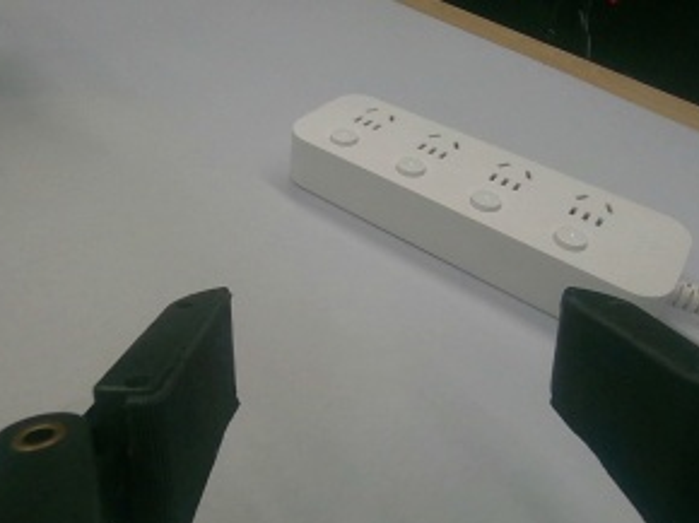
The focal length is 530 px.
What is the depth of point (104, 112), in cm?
34.1
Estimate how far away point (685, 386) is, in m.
0.07
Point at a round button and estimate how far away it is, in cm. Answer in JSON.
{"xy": [485, 198], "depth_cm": 24.5}
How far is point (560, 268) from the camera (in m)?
0.22
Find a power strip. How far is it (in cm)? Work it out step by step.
Pixel: (526, 227)
Endpoints: (292, 136), (670, 289)
Apparent span = sqrt((670 - 292)^2 + (289 - 136)^2) = 408 px
Physical span ≈ 18.9 cm
Depth = focal length * physical span / apparent span = 530 * 18.9 / 408 = 24.6 cm
